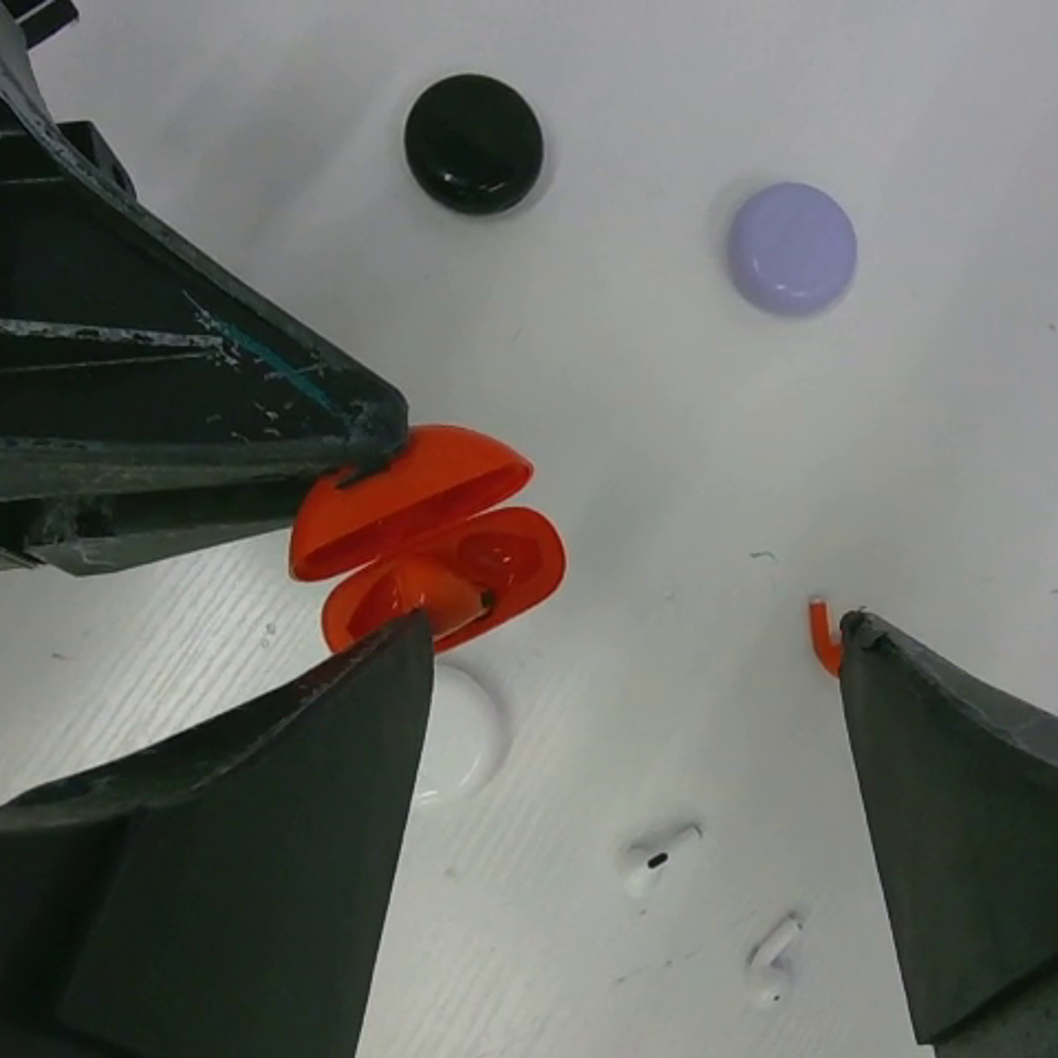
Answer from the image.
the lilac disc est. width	1.9 in
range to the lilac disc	12.5 in
